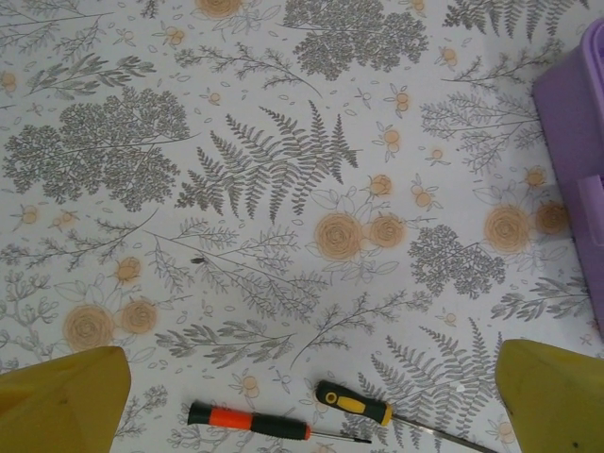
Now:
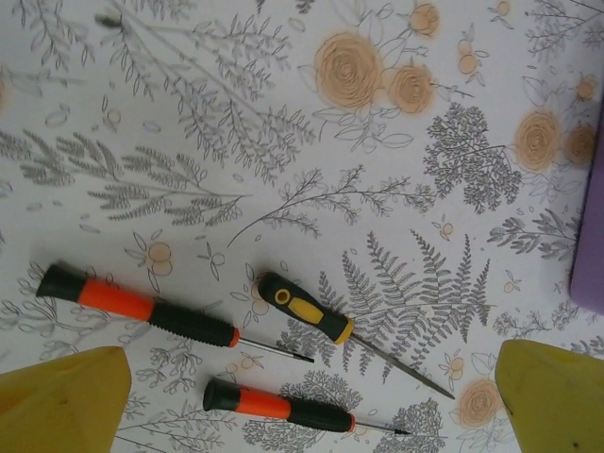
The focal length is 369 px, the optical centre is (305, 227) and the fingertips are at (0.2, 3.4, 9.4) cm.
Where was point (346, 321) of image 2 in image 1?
[385, 407]
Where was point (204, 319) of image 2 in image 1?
[285, 422]
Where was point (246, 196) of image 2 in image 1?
[293, 334]
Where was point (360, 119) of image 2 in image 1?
[355, 263]
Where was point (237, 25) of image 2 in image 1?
[263, 236]
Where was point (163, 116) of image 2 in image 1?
[234, 300]
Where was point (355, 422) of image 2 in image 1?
out of view
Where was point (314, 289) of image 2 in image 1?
[357, 386]
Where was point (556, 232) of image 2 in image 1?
[559, 294]
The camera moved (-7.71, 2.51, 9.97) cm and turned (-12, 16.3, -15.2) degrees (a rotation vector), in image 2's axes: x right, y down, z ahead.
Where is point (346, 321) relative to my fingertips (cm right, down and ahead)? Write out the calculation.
In image 1: (385, 407)
Lens distortion: small
Without the rotation = (385, 407) rotated by (12, -16.3, 15.2) degrees = (241, 319)
Disparity in x = 241 − 346 = -105 px
Pixels from centre = 241 − 305 = -64 px
Depth = (focal length × move right − pixels from centre × move ahead) / disparity = (369 × (-7.71) − (-64) × 9.97) / (-105) = (-2844.99 − (-638.08)) / (-105) = -2206.91 / (-105) = 21.0 cm
Right of the camera = (x − centre x) × depth / focal length = (346 − 305) × 21.0 / 369 = 2.3 cm
Down from the camera = (y − centre y) × depth / focal length = (321 − 227) × 21.0 / 369 = 5.3 cm
From the fingertips = (right, down, depth) − fingertips = (2.3, 5.3, 21.0) − (0.2, 3.4, 9.4) = (2.1, 1.9, 11.6) cm
Would closing now pinch that exact spot? no
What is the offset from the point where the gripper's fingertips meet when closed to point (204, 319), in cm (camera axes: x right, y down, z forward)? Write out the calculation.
In image 1: (285, 422)
Lens distortion: small
Without the rotation = (285, 422) rotated by (12, -16.3, 15.2) degrees = (141, 317)
Disparity in x = 141 − 204 = -63 px
Pixels from centre = 141 − 305 = -164 px
Depth = (focal length × move right − pixels from centre × move ahead) / disparity = (369 × (-7.71) − (-164) × 9.97) / (-63) = (-2844.99 − (-1635.08)) / (-63) = -1209.91 / (-63) = 19.2 cm
Right of the camera = (x − centre x) × depth / focal length = (204 − 305) × 19.2 / 369 = -5.3 cm
Down from the camera = (y − centre y) × depth / focal length = (319 − 227) × 19.2 / 369 = 4.8 cm
From the fingertips = (right, down, depth) − fingertips = (-5.3, 4.8, 19.2) − (0.2, 3.4, 9.4) = (-5.5, 1.4, 9.8) cm
Would closing now pinch that exact spot? no
